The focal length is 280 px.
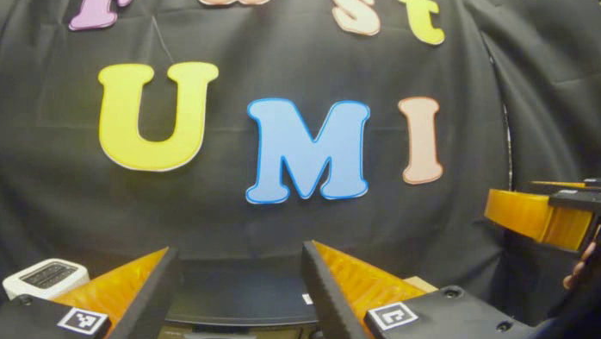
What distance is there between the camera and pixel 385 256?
84.8cm

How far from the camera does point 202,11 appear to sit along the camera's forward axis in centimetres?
64.6

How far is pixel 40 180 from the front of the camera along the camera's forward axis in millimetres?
542

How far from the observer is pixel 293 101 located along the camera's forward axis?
740 millimetres

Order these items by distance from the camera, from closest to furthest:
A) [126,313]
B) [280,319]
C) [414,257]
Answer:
[126,313] → [280,319] → [414,257]

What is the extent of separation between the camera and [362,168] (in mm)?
814

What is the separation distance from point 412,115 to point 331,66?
319 mm

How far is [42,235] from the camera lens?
0.554 m

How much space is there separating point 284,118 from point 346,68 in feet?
0.868

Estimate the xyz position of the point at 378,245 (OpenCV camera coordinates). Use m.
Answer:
(0.259, 0.279, 0.838)

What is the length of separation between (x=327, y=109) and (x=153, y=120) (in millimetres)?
489

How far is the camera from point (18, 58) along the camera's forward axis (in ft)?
1.553

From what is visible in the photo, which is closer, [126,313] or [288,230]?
[126,313]

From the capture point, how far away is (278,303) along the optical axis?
0.465 m

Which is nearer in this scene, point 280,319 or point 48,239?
point 280,319

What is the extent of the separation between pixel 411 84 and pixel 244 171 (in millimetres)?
626

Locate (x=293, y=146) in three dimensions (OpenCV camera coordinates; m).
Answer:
(-0.019, -0.071, 0.749)

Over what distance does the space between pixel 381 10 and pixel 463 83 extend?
1.449 ft

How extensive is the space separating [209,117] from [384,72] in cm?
56.5

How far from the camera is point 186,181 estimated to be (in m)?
0.681

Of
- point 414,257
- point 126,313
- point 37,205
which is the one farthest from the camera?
point 414,257

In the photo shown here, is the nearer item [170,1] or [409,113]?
[170,1]

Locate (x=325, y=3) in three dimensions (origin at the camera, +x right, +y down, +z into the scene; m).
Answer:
(0.113, -0.595, 0.742)
